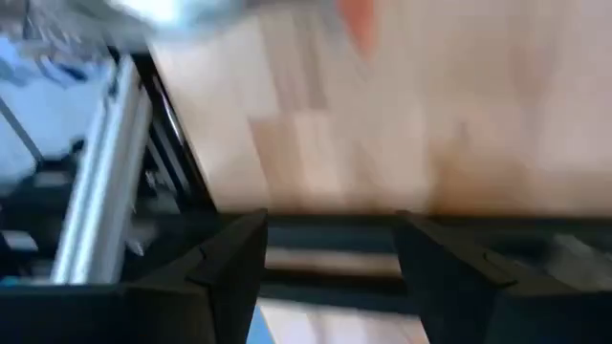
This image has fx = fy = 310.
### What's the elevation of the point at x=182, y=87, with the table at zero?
0.0 in

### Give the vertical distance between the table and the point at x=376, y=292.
0.9 in

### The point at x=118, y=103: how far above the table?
0.6 in

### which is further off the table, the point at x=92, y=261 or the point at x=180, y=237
the point at x=92, y=261

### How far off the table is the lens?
5.5 in

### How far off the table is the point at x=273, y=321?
0.7 in

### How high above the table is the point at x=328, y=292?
1.0 in

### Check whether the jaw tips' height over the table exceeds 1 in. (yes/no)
yes

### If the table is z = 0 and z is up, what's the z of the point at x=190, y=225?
0.8 in

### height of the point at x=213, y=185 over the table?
0.0 in

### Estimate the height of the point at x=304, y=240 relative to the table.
0.6 in

